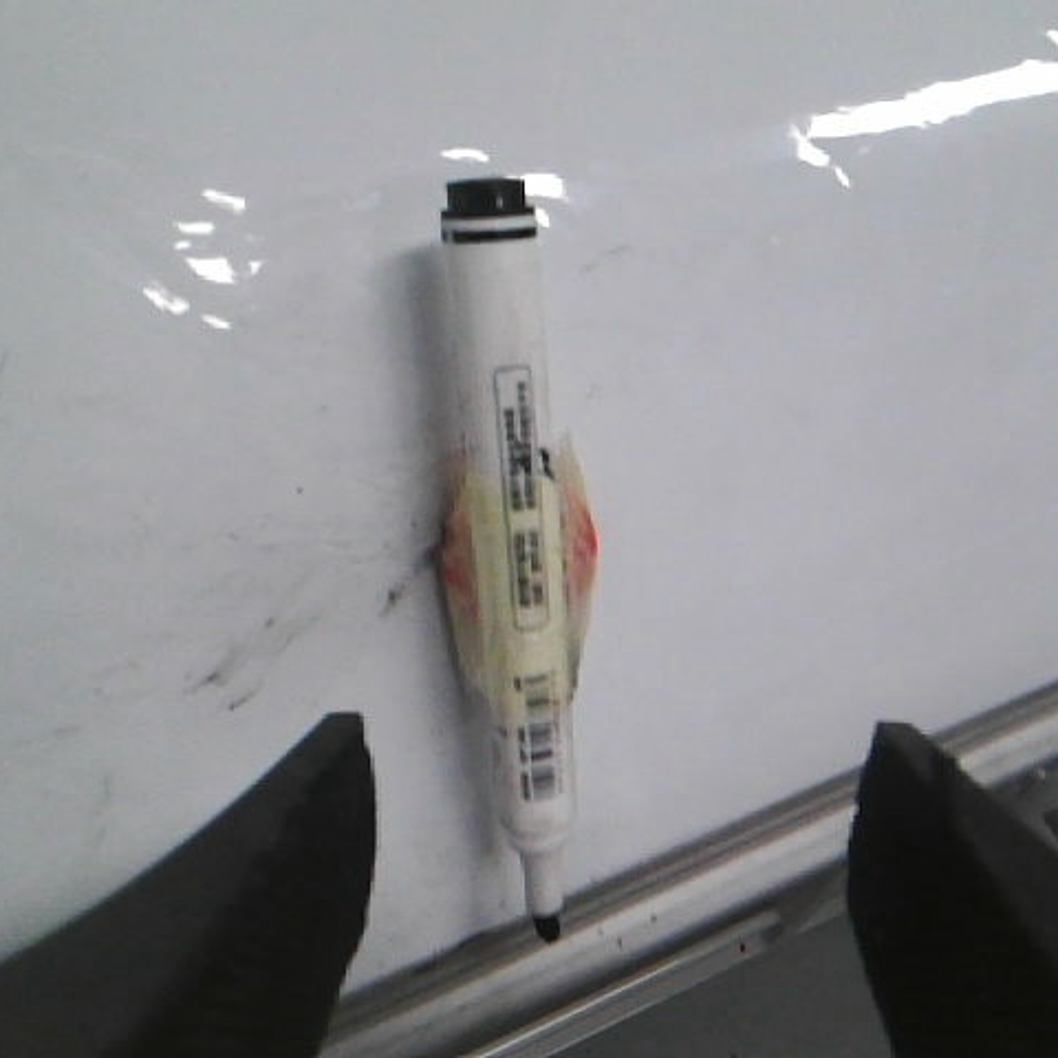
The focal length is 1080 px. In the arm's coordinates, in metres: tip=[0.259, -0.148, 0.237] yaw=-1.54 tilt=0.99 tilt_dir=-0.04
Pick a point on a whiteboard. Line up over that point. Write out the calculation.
Whiteboard: pixel (937, 309)
Going straight down, the gripper lands at: (529, 1032)
Error right in the picture ≈ 0.076 m
Error up in the picture ≈ 0.131 m
Picture right, in the arm's axes = (cos(yaw), sin(yaw)) = (cos(-1.54), sin(-1.54)) = (0.031, -1.000)
Picture up, in the arm's axes = (-sin(yaw), cos(yaw)) = (1.000, 0.031)
Move = error right × picture right + error up × picture up = 0.076 × (0.031, -1.000) + 0.131 × (1.000, 0.031) = (0.133, -0.072) m
Target = tip + move = (0.259, -0.148) + (0.133, -0.072) = (0.392, -0.220) m
Distance to move = √(0.133² + (-0.072)²) = 0.151 m
Lined up before the move (within 0.02 m)? 0.151 ≥ 0.02, so no
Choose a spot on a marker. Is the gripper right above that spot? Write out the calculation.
Marker: pixel (521, 541)
Going straight down, the gripper lands at: (529, 1032)
Error right in the picture ≈ -0.012 m
Error up in the picture ≈ 0.057 m
Picture right, in the arm's axes = (cos(yaw), sin(yaw)) = (cos(-1.54), sin(-1.54)) = (0.031, -1.000)
Picture up, in the arm's axes = (-sin(yaw), cos(yaw)) = (1.000, 0.031)
Move = error right × picture right + error up × picture up = -0.012 × (0.031, -1.000) + 0.057 × (1.000, 0.031) = (0.057, 0.014) m
Target = tip + move = (0.259, -0.148) + (0.057, 0.014) = (0.316, -0.134) m
Distance to move = √(0.057² + 0.014²) = 0.059 m
Lined up (within 0.02 m)? 0.059 ≥ 0.02, so no
